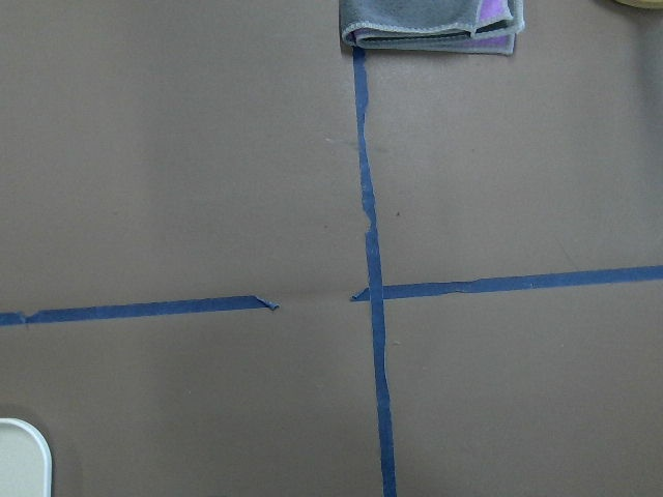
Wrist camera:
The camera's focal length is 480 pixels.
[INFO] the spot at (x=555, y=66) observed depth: 36.1 centimeters
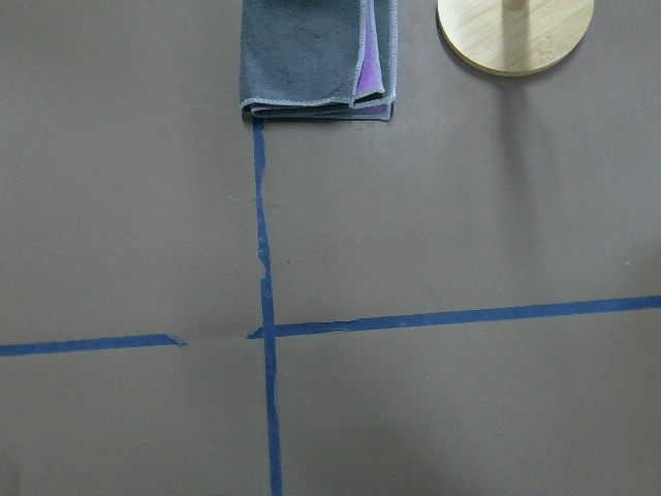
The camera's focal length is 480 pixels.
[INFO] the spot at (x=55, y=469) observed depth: 41.0 centimeters
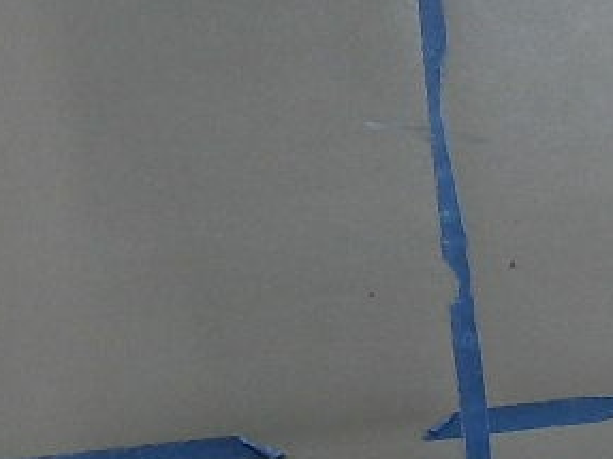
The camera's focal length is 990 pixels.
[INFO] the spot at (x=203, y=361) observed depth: 38.5 centimeters
